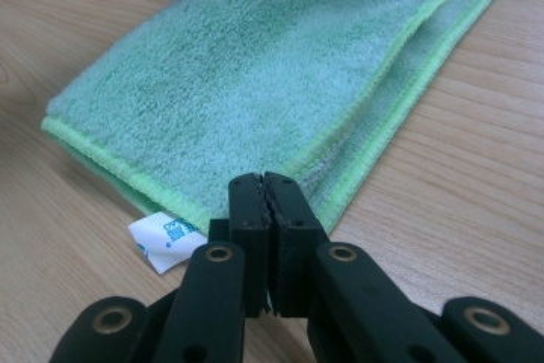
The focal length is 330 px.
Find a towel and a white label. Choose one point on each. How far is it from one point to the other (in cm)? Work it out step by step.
Towel: at (253, 91), depth: about 14.2 cm
White label: at (165, 241), depth: about 9.6 cm
Offset across the image: about 6.3 cm
Depth offset = 14.2 - 9.6 = 4.6 cm
Distance = sqrt(offset across the image^2 + depth offset^2) = sqrt(6.3^2 + 4.6^2) = 7.8 cm
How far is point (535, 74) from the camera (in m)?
0.13
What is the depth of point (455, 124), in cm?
12.6
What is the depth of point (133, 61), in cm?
15.7
